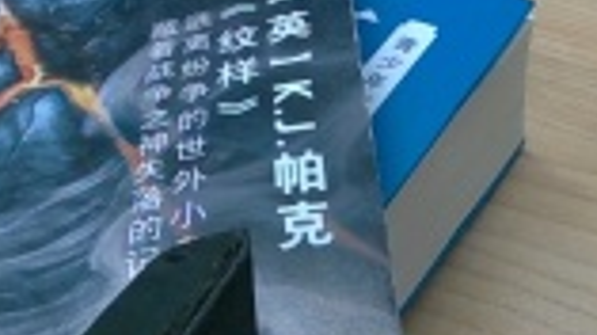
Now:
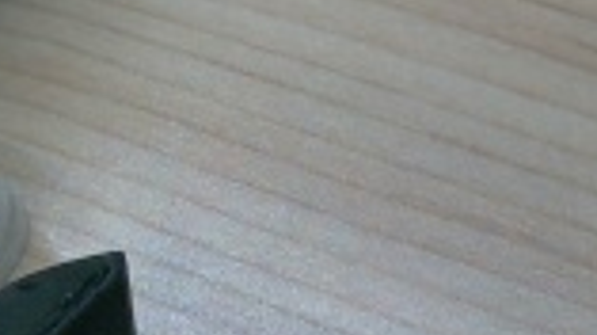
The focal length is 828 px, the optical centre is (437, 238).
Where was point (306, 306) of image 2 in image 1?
out of view
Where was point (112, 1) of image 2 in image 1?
[540, 273]
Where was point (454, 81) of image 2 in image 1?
out of view
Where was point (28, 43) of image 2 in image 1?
[482, 305]
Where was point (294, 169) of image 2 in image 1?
out of view
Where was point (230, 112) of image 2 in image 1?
out of view
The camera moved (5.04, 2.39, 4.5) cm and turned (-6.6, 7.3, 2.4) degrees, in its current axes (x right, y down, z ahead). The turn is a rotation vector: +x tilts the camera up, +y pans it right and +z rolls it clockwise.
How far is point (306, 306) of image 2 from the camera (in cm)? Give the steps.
Same point in image 1: out of view, so can't triangulate
Depth by eye ≈ 10.6 cm
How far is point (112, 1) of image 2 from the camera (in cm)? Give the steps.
Same point in image 1: (540, 273)
Lens distortion: small
Without the rotation = (540, 273) rotated by (6.6, -7.3, -2.4) degrees = (433, 175)
Disparity in x = 433 - 112 = 321 px
Pixels from centre = 433 - 437 = -4 px
Depth = (focal length * move right - pixels from centre * move ahead) / disparity = (828 * 5.04 - (-4) * 4.5) / 321 = (4173.12 - (-18)) / 321 = 4191.12 / 321 = 13.1 cm
